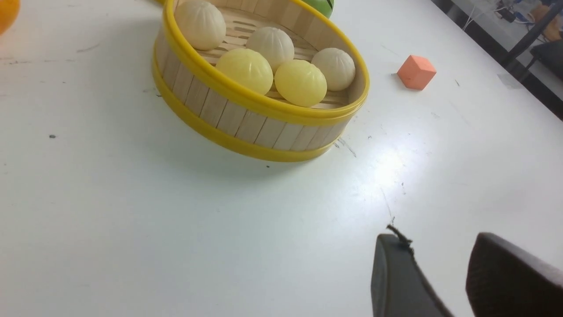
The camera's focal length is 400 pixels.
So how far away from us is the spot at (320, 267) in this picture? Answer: 33.0 centimeters
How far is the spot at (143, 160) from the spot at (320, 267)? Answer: 17.0 centimeters
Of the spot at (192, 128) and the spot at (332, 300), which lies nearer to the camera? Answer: the spot at (332, 300)
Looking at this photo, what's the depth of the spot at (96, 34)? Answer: 39.8 centimeters
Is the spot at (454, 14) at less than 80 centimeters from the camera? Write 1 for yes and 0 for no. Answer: 0
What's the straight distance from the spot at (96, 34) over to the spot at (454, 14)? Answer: 110.6 centimeters
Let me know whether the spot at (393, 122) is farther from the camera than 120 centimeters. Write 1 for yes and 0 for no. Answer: 0
